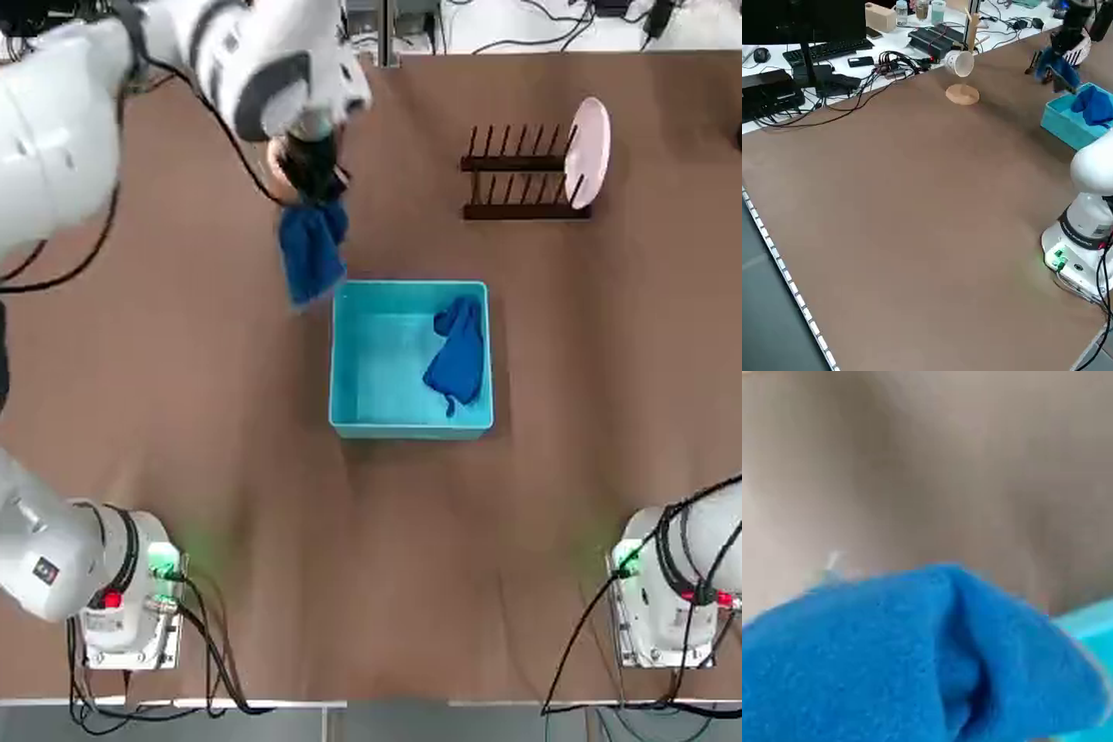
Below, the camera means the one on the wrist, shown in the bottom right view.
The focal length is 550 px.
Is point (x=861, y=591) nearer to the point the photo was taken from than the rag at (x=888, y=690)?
No
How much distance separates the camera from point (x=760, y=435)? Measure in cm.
Roughly 43.4 cm.
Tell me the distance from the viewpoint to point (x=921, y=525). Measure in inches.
It's about 16.6 in away.
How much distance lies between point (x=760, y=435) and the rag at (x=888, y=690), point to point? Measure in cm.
Best guess: 35.7 cm.
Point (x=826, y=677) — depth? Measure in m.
0.121 m or so.
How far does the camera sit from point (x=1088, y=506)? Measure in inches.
Roughly 15.8 in.
